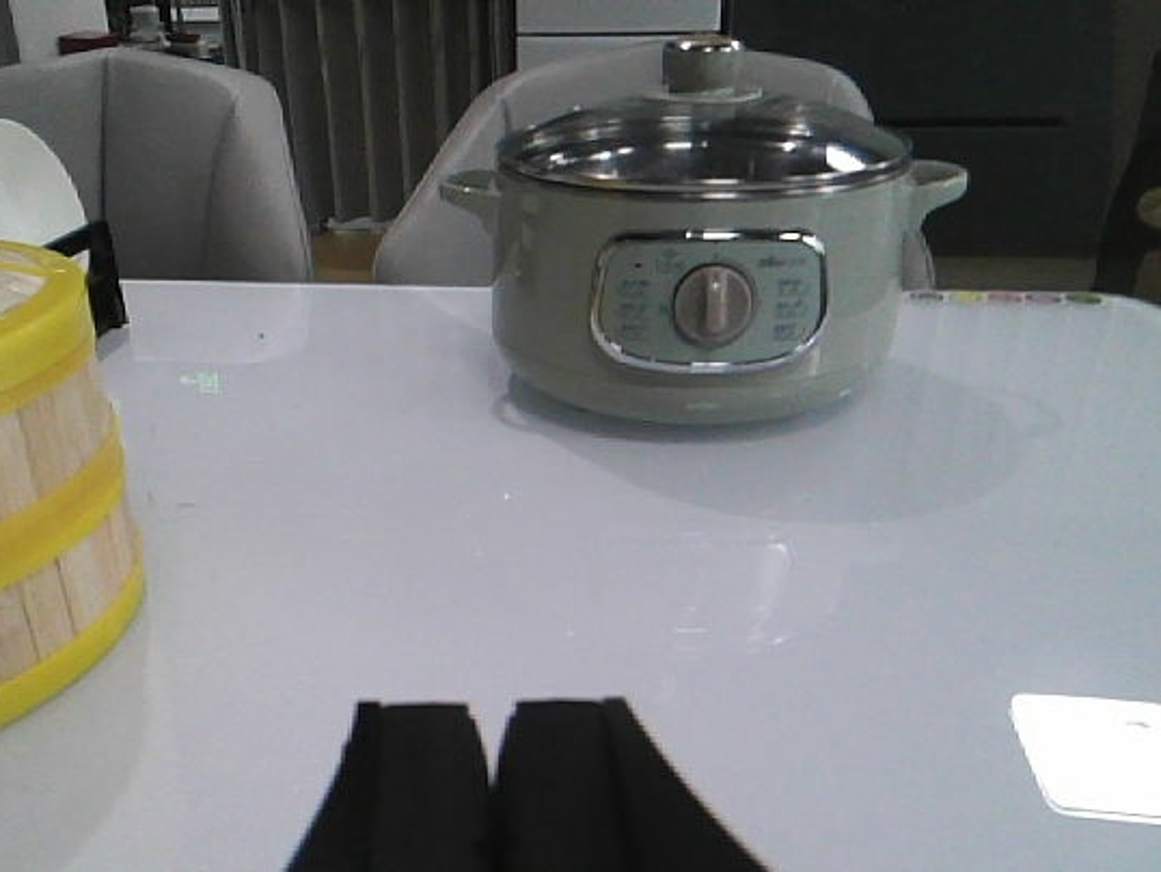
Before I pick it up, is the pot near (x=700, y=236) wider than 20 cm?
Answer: yes
